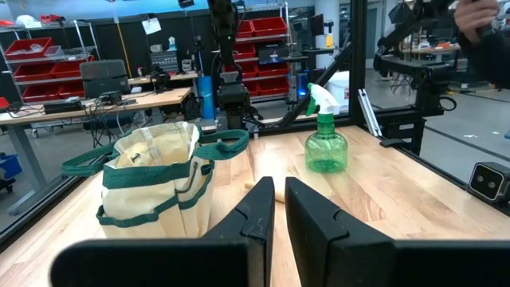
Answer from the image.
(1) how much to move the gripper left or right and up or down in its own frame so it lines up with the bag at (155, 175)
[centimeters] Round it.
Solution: 11 to the left; 6 down
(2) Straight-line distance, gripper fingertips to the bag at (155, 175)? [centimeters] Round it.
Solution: 18
